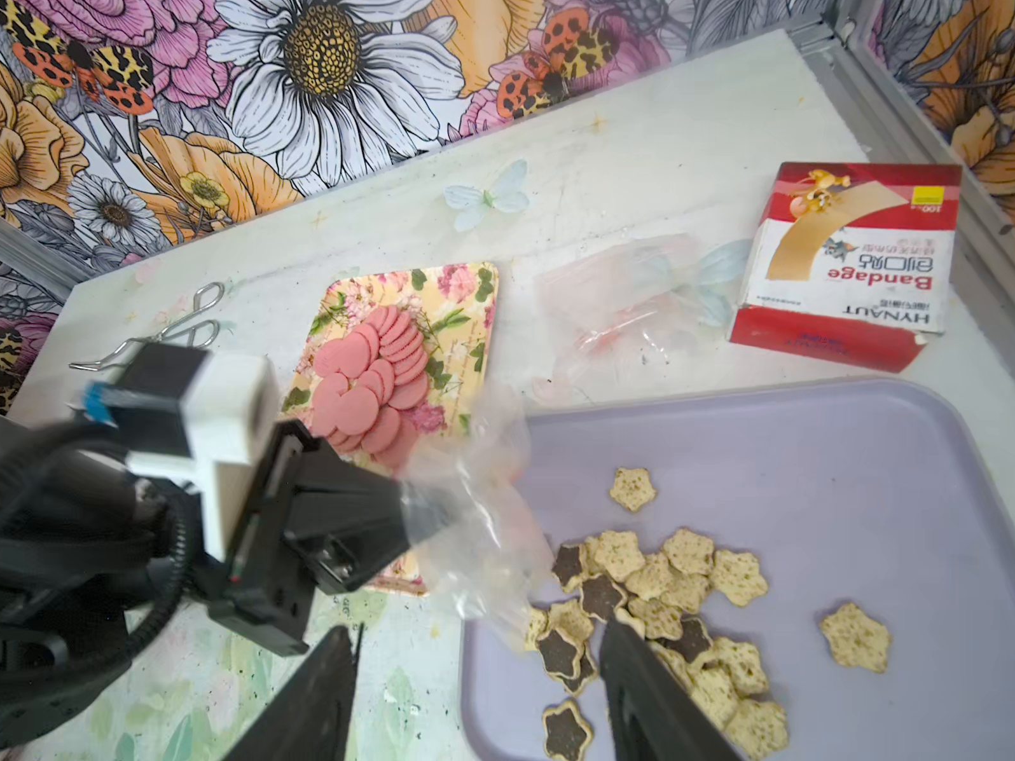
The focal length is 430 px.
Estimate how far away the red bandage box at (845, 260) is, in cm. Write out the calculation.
Physical size ≈ 14.1 cm
Opposite edges: (833, 360), (858, 164)
Size in pixels = sqrt((858 - 833)^2 + (360 - 164)^2) = 198 px
Depth = focal length * physical size / size in pixels = 430 * 14.1 / 198 = 30.6 cm
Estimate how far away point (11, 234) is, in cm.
69.5
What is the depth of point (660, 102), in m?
0.472
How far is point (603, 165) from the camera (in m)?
0.459
